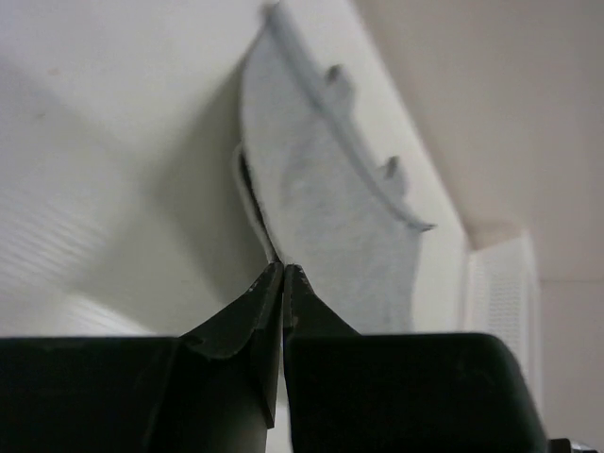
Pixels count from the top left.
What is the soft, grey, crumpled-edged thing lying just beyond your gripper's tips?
A piece of grey fabric
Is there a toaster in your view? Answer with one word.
No
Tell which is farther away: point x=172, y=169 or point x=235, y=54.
point x=235, y=54
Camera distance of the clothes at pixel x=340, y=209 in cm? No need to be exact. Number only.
39
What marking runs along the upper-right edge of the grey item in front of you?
A darker grey band runs along that edge.
